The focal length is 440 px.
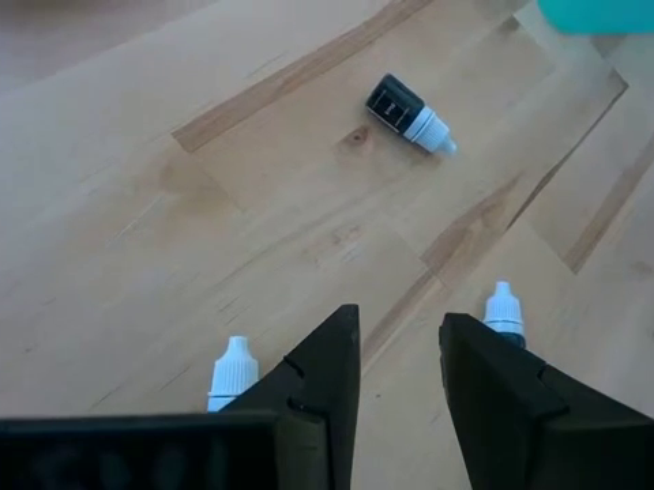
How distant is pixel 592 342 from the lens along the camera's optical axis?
21.2 cm

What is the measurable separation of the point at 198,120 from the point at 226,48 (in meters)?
0.042

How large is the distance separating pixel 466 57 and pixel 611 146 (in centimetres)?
10.9

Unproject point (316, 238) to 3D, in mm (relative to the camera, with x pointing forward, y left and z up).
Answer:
(190, 4, 3)

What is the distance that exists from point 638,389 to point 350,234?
169mm

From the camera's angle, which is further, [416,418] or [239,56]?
[239,56]

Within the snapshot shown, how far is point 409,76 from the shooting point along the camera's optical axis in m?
0.233

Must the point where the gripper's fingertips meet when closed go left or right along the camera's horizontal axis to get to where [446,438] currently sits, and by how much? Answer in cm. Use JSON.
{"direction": "right", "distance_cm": 3.0}

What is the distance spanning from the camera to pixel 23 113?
0.572ft

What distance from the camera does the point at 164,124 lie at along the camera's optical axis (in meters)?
0.188

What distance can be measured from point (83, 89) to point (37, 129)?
2.4 cm

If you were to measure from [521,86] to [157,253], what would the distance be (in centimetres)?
22.2

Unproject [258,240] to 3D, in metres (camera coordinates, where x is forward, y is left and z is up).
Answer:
(0.183, 0.027, 0.002)

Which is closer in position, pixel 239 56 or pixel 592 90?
pixel 239 56

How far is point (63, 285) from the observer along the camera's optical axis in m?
0.159

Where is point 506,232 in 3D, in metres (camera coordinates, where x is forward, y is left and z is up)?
(0.218, -0.092, 0.007)

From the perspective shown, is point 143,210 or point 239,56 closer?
point 143,210

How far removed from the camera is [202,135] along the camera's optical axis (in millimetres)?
191

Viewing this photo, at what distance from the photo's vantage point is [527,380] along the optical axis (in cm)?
6.7

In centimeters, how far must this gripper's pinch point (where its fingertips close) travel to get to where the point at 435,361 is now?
8.8

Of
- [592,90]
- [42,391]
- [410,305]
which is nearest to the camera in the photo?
[42,391]

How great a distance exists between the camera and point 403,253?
199 mm

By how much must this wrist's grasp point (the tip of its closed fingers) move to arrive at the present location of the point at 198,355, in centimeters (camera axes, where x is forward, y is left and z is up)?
(5.5, 6.6, -2.0)

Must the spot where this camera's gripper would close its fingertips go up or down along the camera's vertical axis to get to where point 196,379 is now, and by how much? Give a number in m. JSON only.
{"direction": "down", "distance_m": 0.028}

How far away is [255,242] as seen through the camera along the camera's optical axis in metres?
0.182

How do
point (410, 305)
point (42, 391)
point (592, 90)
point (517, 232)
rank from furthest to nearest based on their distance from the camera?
point (592, 90) > point (517, 232) > point (410, 305) > point (42, 391)

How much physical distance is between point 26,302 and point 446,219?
171 millimetres
